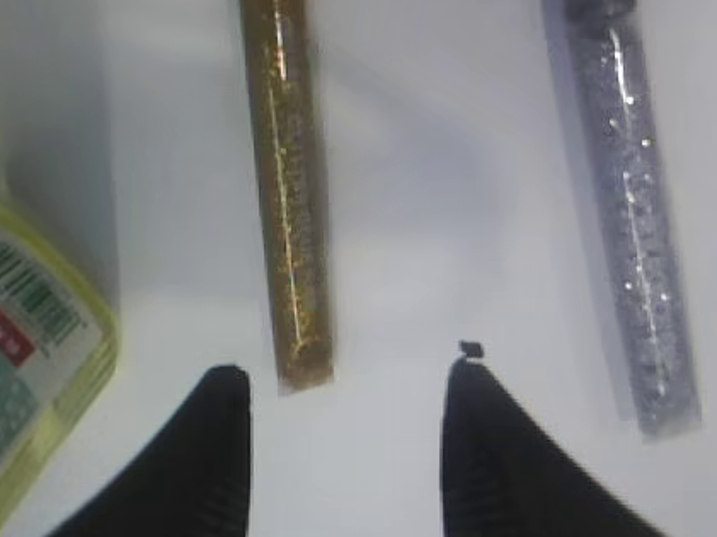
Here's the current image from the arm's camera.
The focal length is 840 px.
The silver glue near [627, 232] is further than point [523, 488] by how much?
about 9.6cm

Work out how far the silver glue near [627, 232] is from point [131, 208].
about 11.5cm

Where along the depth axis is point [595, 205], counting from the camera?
about 18.9cm

